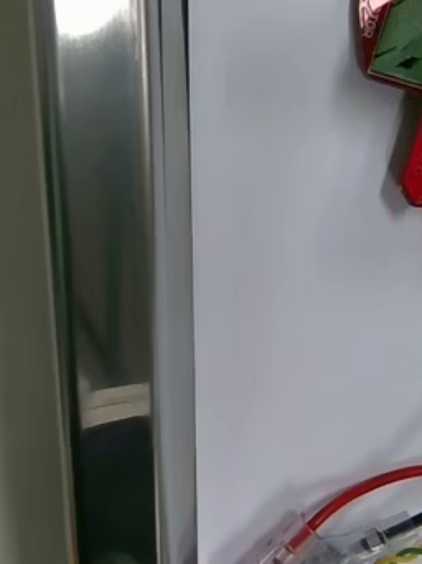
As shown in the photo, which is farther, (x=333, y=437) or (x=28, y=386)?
(x=333, y=437)

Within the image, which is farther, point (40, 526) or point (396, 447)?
point (396, 447)

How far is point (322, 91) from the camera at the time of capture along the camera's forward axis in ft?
0.353

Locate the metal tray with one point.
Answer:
(107, 228)

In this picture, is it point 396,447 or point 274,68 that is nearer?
point 274,68

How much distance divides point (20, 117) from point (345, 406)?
0.245ft

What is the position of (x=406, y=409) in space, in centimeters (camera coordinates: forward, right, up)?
(12.5, 3.6, -2.4)

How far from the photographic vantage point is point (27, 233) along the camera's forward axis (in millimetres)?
97

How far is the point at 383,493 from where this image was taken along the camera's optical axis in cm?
12.7

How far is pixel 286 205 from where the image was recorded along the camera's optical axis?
0.109m

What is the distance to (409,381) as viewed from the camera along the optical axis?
0.124 metres

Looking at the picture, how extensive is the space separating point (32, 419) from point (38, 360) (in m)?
0.010

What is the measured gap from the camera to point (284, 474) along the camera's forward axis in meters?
0.119

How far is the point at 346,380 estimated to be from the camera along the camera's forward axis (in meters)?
0.120

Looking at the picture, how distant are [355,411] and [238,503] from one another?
0.027 meters

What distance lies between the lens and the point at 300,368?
0.116 m

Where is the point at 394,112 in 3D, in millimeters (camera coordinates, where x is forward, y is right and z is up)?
(112, 29, 27)
